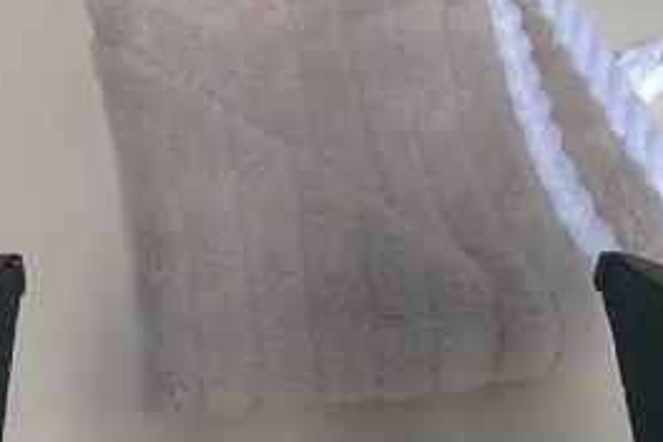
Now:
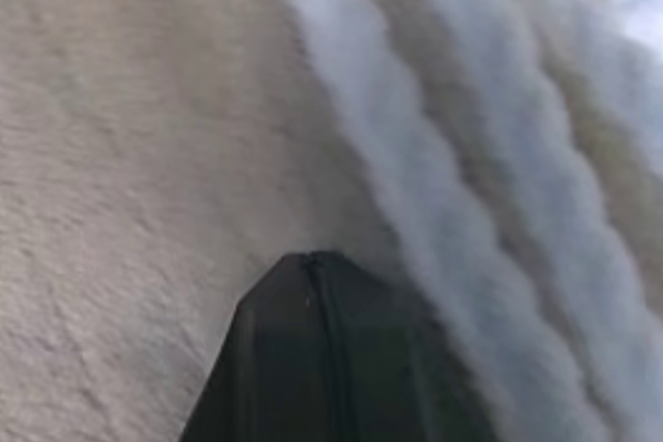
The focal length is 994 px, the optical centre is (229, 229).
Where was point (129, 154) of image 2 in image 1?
[367, 88]
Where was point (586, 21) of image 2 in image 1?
[620, 75]
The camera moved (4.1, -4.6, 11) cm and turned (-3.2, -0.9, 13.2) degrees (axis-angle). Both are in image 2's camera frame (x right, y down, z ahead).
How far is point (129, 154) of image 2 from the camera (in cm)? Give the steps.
Match in image 1: (367, 88)
Lens distortion: small
Without the rotation = (367, 88) rotated by (3.2, 0.9, -13.2) degrees = (342, 1)
Shift in x = 342 − 129 = 213 px
Pixels from centre = 342 − 229 = 113 px
Depth = (focal length × move right − pixels from centre × move ahead) / shift = (994 × 4.1 − 113 × 11) / 213 = (4075.4 − 1243) / 213 = 2832.4 / 213 = 13.3 cm
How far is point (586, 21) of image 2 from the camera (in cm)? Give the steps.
Match in image 1: (620, 75)
Lens distortion: small
Without the rotation = (620, 75) rotated by (3.2, 0.9, -13.2) degrees = (590, -72)
Shift in y = -72 − 21 = -93 px
Pixels from centre = -72 − 229 = -301 px
Depth = (focal length × move down − pixels from centre × move ahead) / shift = (994 × (-4.6) − (-301) × 11) / (-93) = (-4572.4 − (-3311)) / (-93) = -1261.4 / (-93) = 13.6 cm
